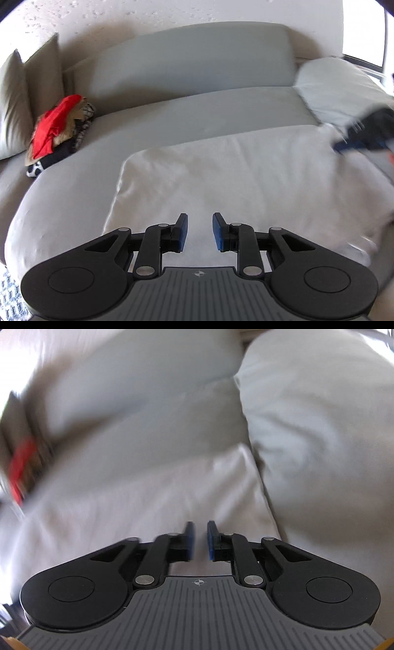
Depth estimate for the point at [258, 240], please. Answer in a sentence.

The point at [258, 240] has a depth from the camera of 8.9 cm.

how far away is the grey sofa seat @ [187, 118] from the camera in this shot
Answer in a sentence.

The z-distance from the camera to the grey sofa seat @ [187, 118] is 43.9 cm.

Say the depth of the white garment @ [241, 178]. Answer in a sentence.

The distance from the camera to the white garment @ [241, 178] is 25.5 cm.

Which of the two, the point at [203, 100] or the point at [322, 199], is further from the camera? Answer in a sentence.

Ranking the point at [203, 100] and the point at [322, 199] by depth, the farther comes out as the point at [203, 100].

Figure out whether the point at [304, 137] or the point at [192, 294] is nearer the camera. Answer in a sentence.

Of the point at [304, 137] and the point at [192, 294], the one nearer the lens is the point at [192, 294].

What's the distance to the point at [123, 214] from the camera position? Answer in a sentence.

By my estimate, the point at [123, 214] is 23.2 cm from the camera.

